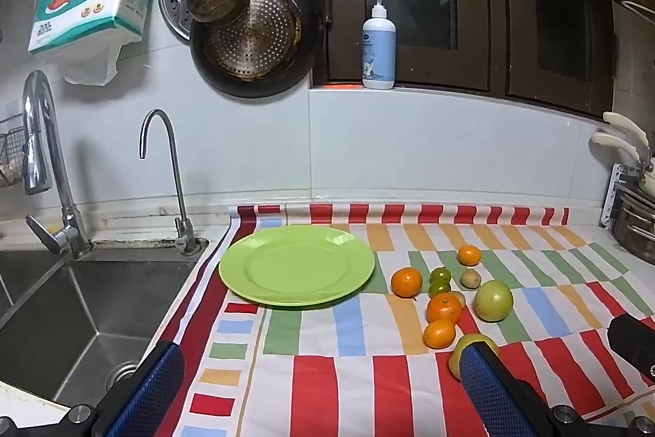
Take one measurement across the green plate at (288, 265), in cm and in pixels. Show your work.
Real size ≈ 22.0 cm
Edges: (219, 265), (374, 265)
Size in the image = 374 - 219 = 155 px
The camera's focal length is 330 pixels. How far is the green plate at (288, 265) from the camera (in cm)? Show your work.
Distance from the camera = focal length * real size / size in the image = 330 * 22.0 / 155 = 46.8 cm
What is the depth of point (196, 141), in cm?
57.8
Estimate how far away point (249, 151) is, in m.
0.590
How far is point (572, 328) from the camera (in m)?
0.338
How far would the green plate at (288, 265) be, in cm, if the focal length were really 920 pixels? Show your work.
Distance from the camera = focal length * real size / size in the image = 920 * 22.0 / 155 = 130.6 cm
